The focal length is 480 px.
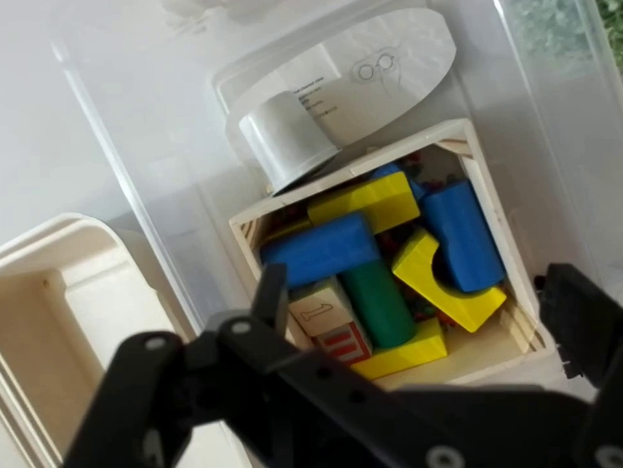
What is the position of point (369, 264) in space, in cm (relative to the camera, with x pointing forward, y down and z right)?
(27.8, 1.8, 3.4)

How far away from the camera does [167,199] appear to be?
32.3 centimetres

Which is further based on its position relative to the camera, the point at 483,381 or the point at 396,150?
the point at 483,381

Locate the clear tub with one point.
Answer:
[116,158]

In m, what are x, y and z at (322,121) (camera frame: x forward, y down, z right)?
(0.296, -0.070, 0.007)

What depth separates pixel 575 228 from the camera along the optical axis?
30.0 centimetres

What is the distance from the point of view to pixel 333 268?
25.9 centimetres

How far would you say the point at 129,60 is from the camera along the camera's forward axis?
0.307 meters

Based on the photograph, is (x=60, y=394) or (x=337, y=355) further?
(x=60, y=394)

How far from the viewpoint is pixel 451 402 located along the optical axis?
0.091m

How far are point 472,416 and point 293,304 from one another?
0.615 feet

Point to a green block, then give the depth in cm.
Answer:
[381, 305], 28.5 cm

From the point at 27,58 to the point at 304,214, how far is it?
206 mm

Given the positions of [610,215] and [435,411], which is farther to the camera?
[610,215]

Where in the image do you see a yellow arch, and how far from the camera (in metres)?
(435, 286), 0.272 metres

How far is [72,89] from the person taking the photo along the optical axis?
1.029 ft

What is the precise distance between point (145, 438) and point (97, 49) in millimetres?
293

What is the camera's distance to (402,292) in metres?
0.304

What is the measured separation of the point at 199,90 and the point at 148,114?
37 millimetres

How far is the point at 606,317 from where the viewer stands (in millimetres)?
124
